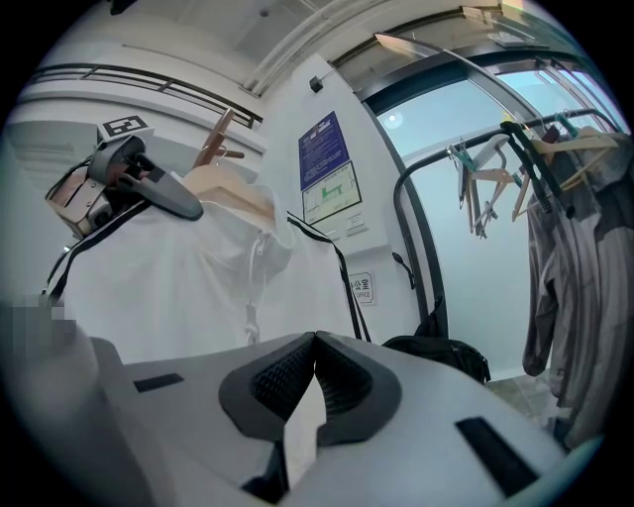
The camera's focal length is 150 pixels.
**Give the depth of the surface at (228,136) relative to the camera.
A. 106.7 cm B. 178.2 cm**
A

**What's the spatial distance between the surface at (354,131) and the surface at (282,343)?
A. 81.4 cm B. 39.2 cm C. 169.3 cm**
A

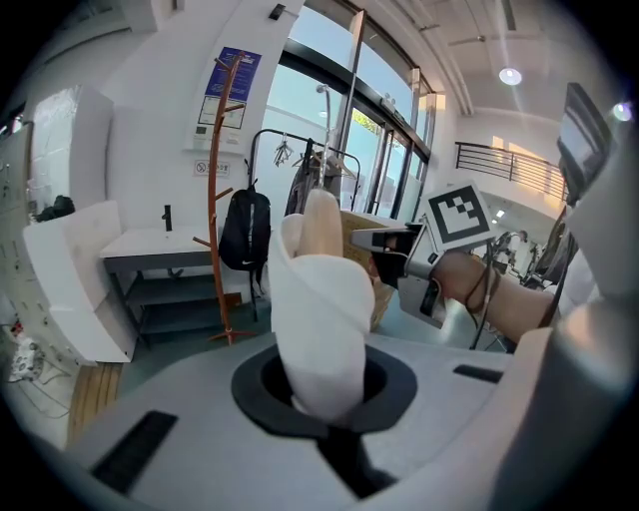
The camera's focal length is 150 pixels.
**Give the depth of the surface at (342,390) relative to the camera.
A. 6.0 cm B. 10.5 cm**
A

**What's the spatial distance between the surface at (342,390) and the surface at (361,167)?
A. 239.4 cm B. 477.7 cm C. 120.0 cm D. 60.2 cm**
A

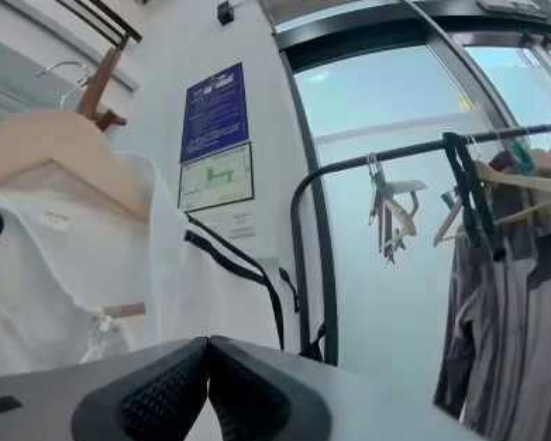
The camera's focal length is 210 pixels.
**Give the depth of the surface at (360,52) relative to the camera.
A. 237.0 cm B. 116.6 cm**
B

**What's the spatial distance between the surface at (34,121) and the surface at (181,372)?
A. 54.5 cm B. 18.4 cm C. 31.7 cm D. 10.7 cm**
B

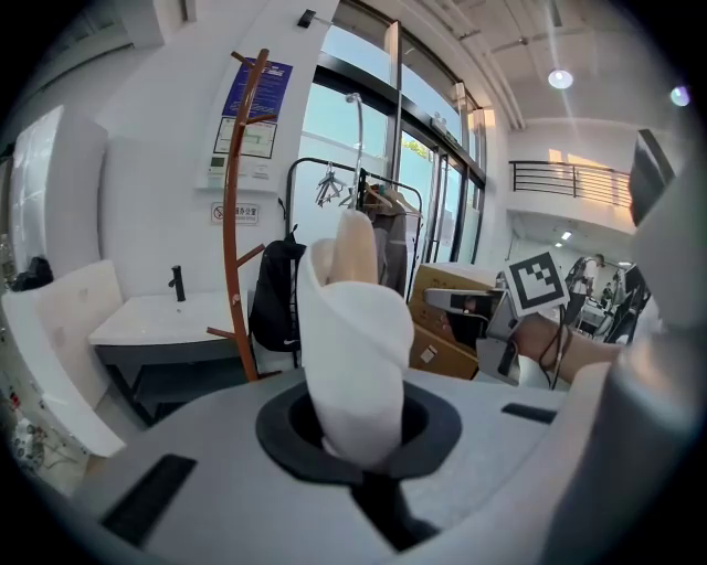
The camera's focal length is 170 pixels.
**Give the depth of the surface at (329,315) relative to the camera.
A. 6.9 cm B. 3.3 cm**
A

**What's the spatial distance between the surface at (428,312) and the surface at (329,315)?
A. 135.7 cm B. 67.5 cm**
B

